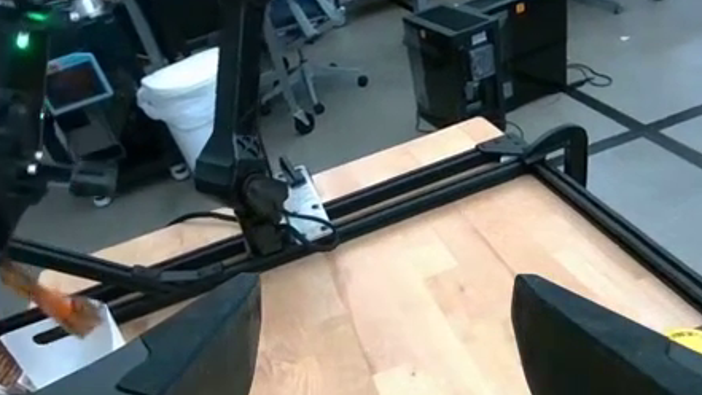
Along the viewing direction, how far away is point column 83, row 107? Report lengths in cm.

240.9

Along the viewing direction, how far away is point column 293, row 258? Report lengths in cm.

66.7

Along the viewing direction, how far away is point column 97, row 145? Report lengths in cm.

253.1

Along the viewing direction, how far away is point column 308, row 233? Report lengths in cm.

66.3

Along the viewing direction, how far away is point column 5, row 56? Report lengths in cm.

38.4

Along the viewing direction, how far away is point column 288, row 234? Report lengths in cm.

66.2

